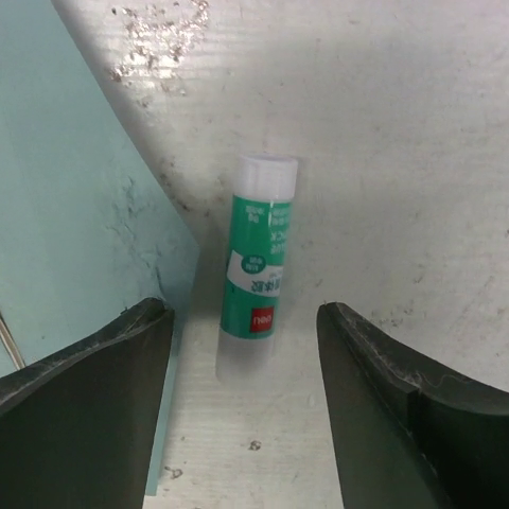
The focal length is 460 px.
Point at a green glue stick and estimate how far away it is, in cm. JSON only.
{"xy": [268, 172], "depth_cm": 14.1}
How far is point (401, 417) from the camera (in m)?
0.068
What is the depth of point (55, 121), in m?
0.150
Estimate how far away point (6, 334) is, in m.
0.172
